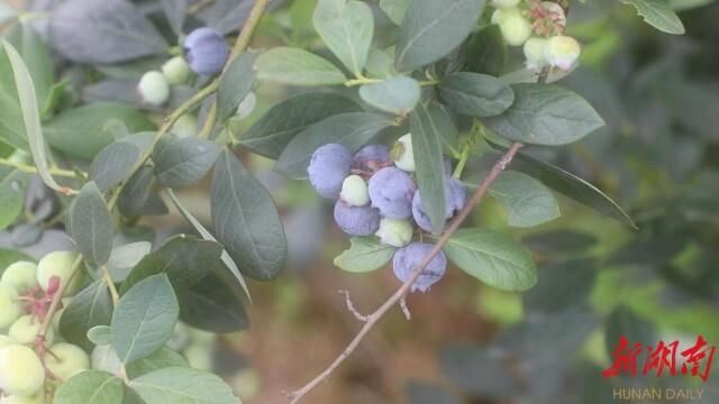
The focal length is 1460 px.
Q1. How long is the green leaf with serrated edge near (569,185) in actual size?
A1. 4.8 cm

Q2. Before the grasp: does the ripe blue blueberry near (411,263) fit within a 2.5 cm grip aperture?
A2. yes

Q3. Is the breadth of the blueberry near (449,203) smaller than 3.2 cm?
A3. yes

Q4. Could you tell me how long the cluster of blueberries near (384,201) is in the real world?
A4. 4.7 cm

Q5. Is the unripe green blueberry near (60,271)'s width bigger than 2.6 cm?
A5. no

